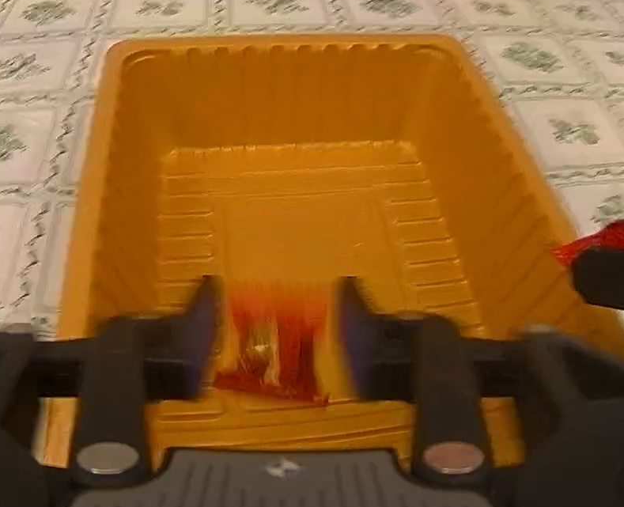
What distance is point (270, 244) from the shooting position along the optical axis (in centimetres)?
31.3

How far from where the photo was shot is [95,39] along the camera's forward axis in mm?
419

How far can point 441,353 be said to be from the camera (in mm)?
92

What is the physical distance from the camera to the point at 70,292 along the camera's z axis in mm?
207

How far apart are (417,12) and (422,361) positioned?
456mm

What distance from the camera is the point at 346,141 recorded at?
365mm

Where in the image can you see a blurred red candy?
(273, 345)

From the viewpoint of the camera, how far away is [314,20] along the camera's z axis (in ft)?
1.497

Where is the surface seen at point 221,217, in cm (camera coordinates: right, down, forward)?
(-4.9, -1.9, 32.2)

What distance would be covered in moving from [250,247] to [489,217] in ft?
0.410

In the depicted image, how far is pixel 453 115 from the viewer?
327 mm

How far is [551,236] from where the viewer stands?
9.69 inches

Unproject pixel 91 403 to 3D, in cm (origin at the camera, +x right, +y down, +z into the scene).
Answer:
(-2.9, 2.1, 7.4)

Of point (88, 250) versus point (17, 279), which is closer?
point (88, 250)

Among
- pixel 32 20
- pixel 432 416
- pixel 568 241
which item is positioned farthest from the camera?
pixel 32 20

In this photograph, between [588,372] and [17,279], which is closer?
[588,372]

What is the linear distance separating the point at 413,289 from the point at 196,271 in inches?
4.34

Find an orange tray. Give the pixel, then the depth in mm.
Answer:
(296, 58), 327 mm

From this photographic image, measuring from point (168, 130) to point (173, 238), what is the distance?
7.3 centimetres
